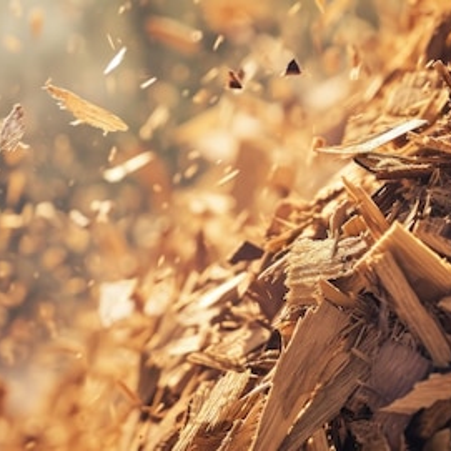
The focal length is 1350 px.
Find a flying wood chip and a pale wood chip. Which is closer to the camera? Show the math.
Flying wood chip: pixel (85, 110), depth ≈ 63.2 cm
Pale wood chip: pixel (410, 307), depth ≈ 49.9 cm
Depths: 49.9 < 63.2
Closer to the camera: pale wood chip
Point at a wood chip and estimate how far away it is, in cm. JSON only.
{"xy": [373, 140], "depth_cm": 57.0}
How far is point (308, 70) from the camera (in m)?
0.80
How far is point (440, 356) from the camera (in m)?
0.49
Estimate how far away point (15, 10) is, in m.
0.84
